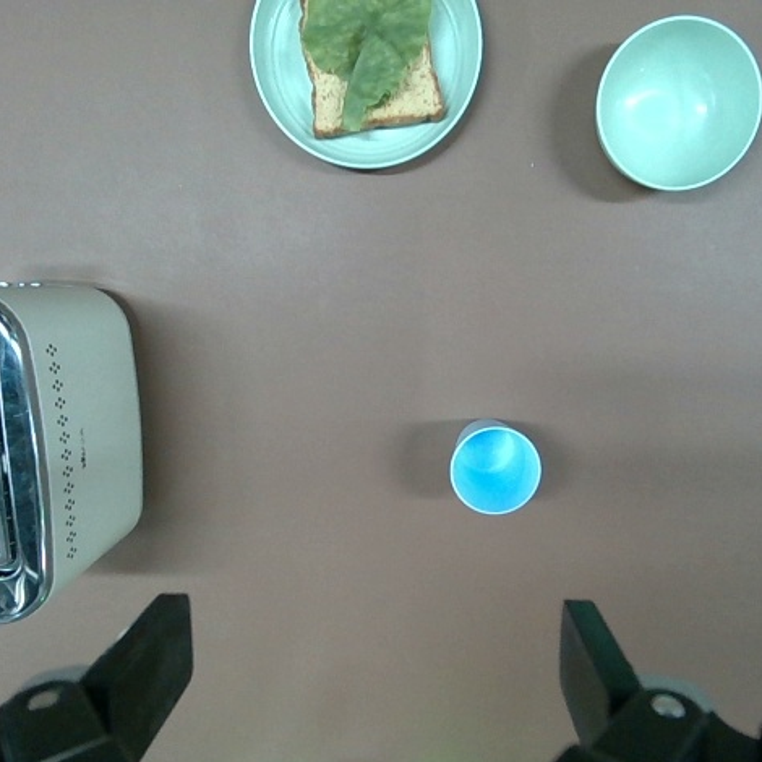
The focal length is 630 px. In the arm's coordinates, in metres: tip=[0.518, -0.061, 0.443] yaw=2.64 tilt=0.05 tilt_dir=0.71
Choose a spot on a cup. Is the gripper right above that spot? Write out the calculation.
Cup: at (496, 462)
Where the gripper would land: (414, 398)
Offset right in the image ≈ 0.077 m
Offset up in the image ≈ -0.062 m
Image right, in the arm's axes = (cos(yaw), sin(yaw)) = (cos(2.64), sin(2.64)) = (-0.877, 0.481)
Image up, in the arm's axes = (-sin(yaw), cos(yaw)) = (-0.481, -0.877)
Move = offset right × image right + offset up × image up = 0.077 × (-0.877, 0.481) + (-0.062) × (-0.481, -0.877) = (-0.038, 0.091) m
New position = tip + move = (0.518, -0.061) + (-0.038, 0.091) = (0.480, 0.030) m
Length of the move = √((-0.038)² + 0.091²) = 0.099 m
Lined up (within 0.02 m)? 0.099 ≥ 0.02, so no
